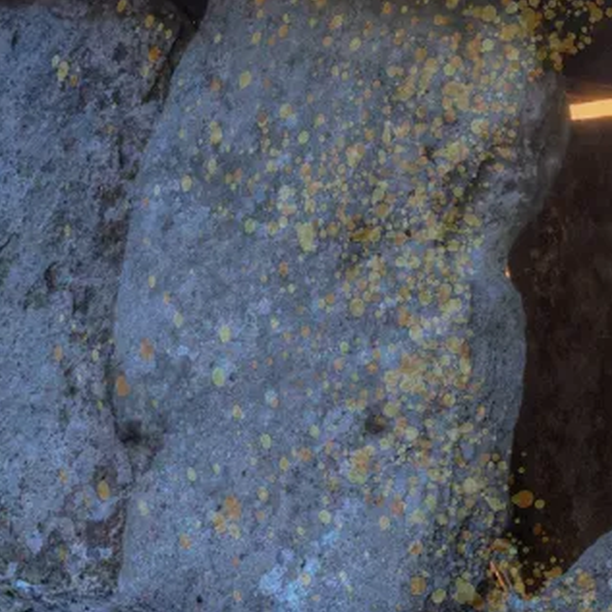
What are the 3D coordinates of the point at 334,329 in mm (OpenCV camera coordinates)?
(277, 221, 17001)

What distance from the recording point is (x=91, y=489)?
18008 mm

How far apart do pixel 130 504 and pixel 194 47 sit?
4832mm

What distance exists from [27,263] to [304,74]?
367 centimetres

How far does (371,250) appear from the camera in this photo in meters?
17.1

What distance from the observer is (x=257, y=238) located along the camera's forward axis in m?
17.6

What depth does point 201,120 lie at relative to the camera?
60.6ft

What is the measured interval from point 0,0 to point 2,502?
5.78 metres

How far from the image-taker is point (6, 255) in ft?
63.3

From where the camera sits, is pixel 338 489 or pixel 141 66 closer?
pixel 338 489

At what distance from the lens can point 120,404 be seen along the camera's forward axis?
1798cm

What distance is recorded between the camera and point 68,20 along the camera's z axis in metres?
19.8

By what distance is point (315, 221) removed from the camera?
17.4m

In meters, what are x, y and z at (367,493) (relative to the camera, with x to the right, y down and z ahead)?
(0.57, 1.72, 16.34)

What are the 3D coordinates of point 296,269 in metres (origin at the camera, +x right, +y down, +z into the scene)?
(-0.09, -0.35, 17.38)

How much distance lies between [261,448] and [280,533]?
871mm

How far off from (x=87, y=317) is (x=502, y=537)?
16.6 feet

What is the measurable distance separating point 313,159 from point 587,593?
5.13m

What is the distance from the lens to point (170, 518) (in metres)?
17.2
